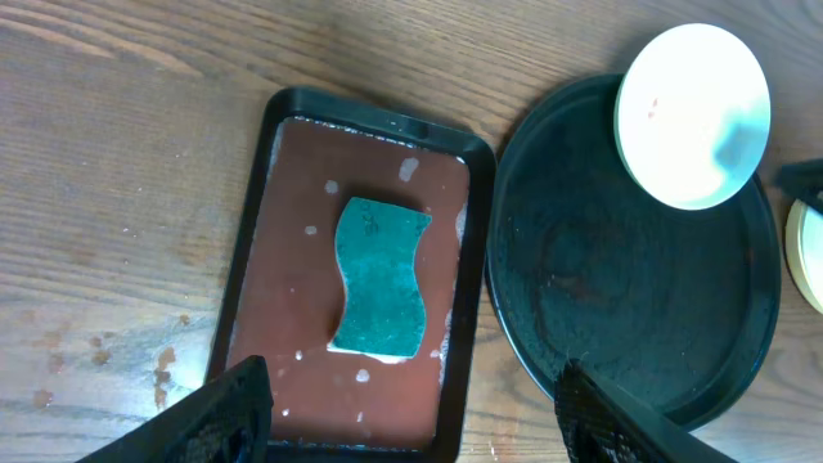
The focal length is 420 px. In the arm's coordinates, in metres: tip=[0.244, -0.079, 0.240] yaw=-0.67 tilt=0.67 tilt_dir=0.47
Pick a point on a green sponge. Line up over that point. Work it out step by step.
Green sponge: pixel (378, 277)
Where the gripper would land: (314, 316)
Offset right in the picture ≈ 0.044 m
Offset up in the picture ≈ 0.031 m
Picture right, in the arm's axes = (cos(yaw), sin(yaw)) = (cos(-0.67), sin(-0.67)) = (0.784, -0.621)
Picture up, in the arm's axes = (-sin(yaw), cos(yaw)) = (0.621, 0.784)
Move = offset right · picture right + offset up · picture up = 0.044 · (0.784, -0.621) + 0.031 · (0.621, 0.784) = (0.054, -0.003) m
New position = tip + move = (0.244, -0.079) + (0.054, -0.003) = (0.298, -0.082) m
Distance to move = √(0.054² + (-0.003)²) = 0.054 m
Lined up already (within 0.02 m)? 0.054 ≥ 0.02, so no
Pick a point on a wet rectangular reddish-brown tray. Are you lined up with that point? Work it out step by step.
Wet rectangular reddish-brown tray: pixel (295, 219)
Where the gripper would land: (314, 316)
Offset right in the picture ≈ -0.019 m
Offset up in the picture ≈ 0.077 m
Picture right, in the arm's axes = (cos(yaw), sin(yaw)) = (cos(-0.67), sin(-0.67)) = (0.784, -0.621)
Picture up, in the arm's axes = (-sin(yaw), cos(yaw)) = (0.621, 0.784)
Move = offset right · picture right + offset up · picture up = -0.019 · (0.784, -0.621) + 0.077 · (0.621, 0.784) = (0.033, 0.072) m
New position = tip + move = (0.244, -0.079) + (0.033, 0.072) = (0.277, -0.007) m
Distance to move = √(0.033² + 0.072²) = 0.079 m
Lined up (within 0.02 m)? 0.079 ≥ 0.02, so no
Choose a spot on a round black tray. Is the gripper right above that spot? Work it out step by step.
Round black tray: pixel (619, 283)
Where the gripper would land: (314, 316)
Offset right in the picture ≈ 0.295 m
Offset up in the picture ≈ 0.030 m
Picture right, in the arm's axes = (cos(yaw), sin(yaw)) = (cos(-0.67), sin(-0.67)) = (0.784, -0.621)
Picture up, in the arm's axes = (-sin(yaw), cos(yaw)) = (0.621, 0.784)
Move = offset right · picture right + offset up · picture up = 0.295 · (0.784, -0.621) + 0.030 · (0.621, 0.784) = (0.250, -0.160) m
New position = tip + move = (0.244, -0.079) + (0.250, -0.160) = (0.494, -0.239) m
Distance to move = √(0.250² + (-0.160)²) = 0.297 m
Lined up (within 0.02 m)? 0.297 ≥ 0.02, so no
